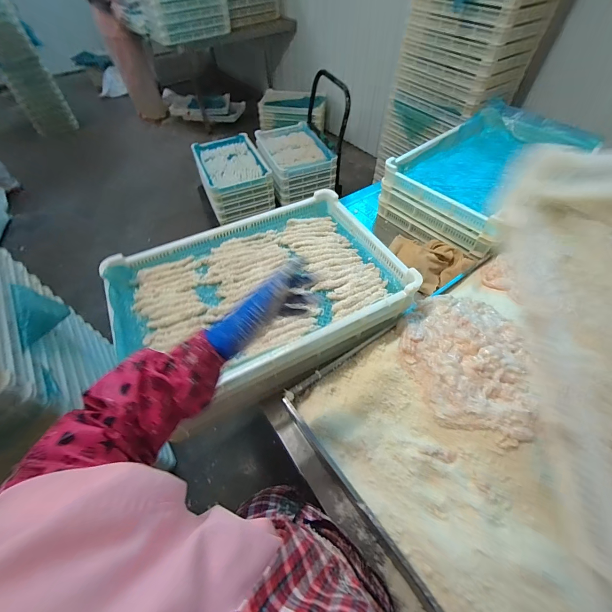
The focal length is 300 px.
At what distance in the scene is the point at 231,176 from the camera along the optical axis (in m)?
1.985

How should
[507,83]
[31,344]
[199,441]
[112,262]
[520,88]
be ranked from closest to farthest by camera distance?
1. [112,262]
2. [31,344]
3. [199,441]
4. [507,83]
5. [520,88]

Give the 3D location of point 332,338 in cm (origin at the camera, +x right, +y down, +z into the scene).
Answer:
(5.2, 6.4, 58.9)

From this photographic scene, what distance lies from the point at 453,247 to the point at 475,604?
752mm

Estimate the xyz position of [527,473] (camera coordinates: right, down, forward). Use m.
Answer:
(0.358, 0.271, 0.486)

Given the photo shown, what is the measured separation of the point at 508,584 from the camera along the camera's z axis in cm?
41.1

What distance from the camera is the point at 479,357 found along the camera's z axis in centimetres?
57.1

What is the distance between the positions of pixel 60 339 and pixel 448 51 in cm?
220.8

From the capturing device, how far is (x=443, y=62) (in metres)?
1.648

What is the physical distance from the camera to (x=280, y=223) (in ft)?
2.645

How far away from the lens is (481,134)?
1093 mm

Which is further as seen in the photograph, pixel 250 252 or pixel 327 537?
pixel 250 252

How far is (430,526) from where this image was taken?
0.454m

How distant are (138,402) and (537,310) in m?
0.771

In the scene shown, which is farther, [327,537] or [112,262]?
[112,262]

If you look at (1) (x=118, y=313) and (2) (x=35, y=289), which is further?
(2) (x=35, y=289)

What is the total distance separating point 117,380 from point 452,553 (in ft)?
1.655

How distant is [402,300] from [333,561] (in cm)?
44.3

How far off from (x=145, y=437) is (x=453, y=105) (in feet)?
7.014

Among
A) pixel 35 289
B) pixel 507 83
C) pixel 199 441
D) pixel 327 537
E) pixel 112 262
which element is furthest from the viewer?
pixel 507 83

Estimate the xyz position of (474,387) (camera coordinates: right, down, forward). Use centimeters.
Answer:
(31.0, 14.9, 55.1)

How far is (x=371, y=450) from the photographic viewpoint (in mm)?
517

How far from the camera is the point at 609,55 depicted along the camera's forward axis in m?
1.525
